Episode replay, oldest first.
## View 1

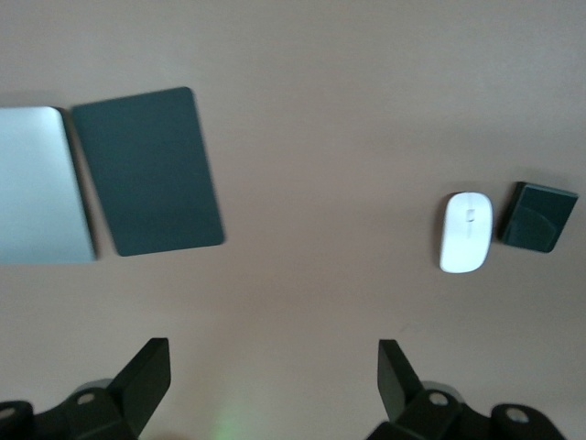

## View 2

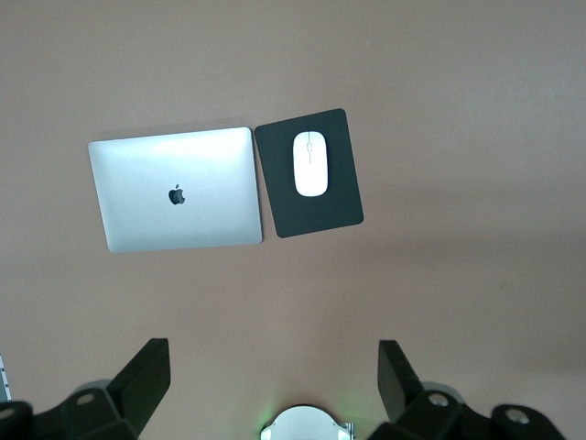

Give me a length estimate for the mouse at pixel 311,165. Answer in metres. ~0.113 meters
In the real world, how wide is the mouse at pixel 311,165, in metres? ~0.059 meters
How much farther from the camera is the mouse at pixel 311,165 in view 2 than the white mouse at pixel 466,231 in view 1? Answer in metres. 0.173 meters
